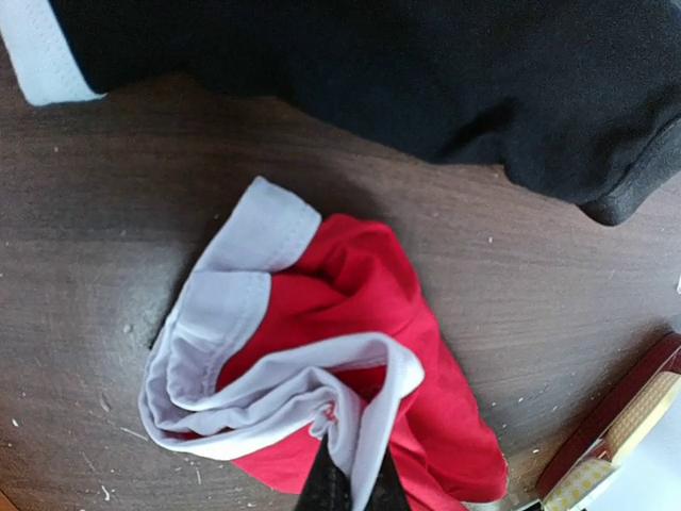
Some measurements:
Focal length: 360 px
point (254, 331) observed depth ... 102 mm.
closer to camera (point (211, 426) vs point (178, 55)) ... Point (178, 55).
point (158, 463) distance from point (234, 93) ... 158 mm.
